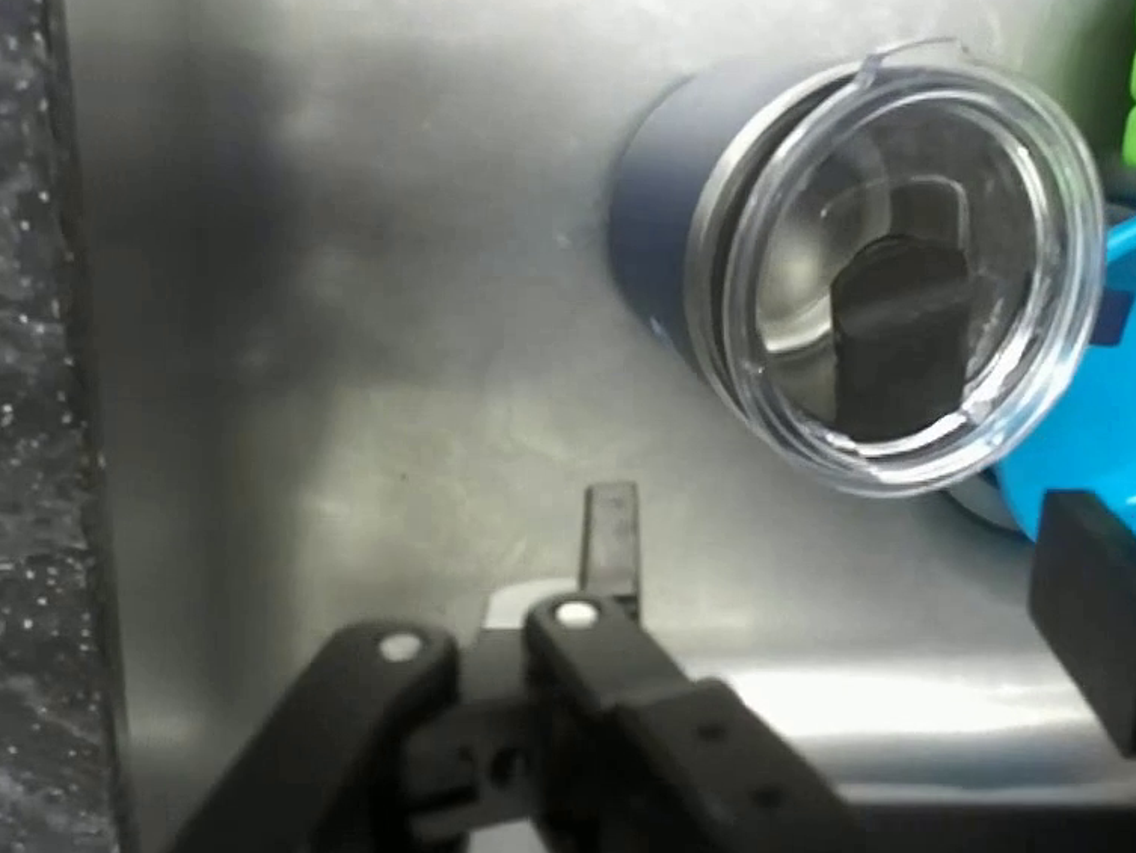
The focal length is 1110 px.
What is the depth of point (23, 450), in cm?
17.6
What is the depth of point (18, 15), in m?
0.157
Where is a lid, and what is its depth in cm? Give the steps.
Position in the image: (913, 270)
Endpoints: (805, 464), (1024, 83)
Size in the image = √((1024 - 805)² + (464 - 83)²) = 439 px
Actual size ≈ 8.9 cm
Depth = focal length · actual size / size in the image = 1110 · 8.9 / 439 = 22.5 cm
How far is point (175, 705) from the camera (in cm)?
31.5
